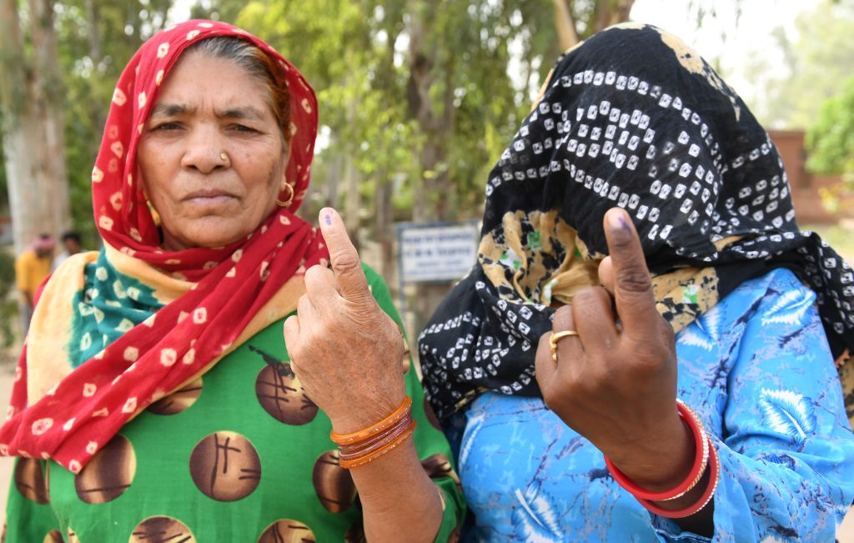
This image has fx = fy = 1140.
How far into the scene is the orange bangle at x=374, y=428, counting from the camera (cm)? Leave out the unit.
82.6

dist the surface at x=133, y=298 to the orange bangle at x=374, y=428 (cm)? Leave out the unit.
31.5

Give me the depth of the red bangle at x=690, y=475. Use cm. Leave out the unit.
75.1

What depth does the camera see the surface at x=514, y=393 at (cm)? Leave out the unit.
96.1

What's the camera-distance offset of the surface at x=133, y=298 beyond the surface at x=631, y=289 (cm)? Leave out the unit.
33.6

how far away is the surface at x=250, y=158 from the red bangle at x=690, y=475
Use cm. Leave out the unit.
48.1

Work out how far the surface at x=250, y=158 is from the camera's viewpoint. Use cm. Leave out the unit.
100.9

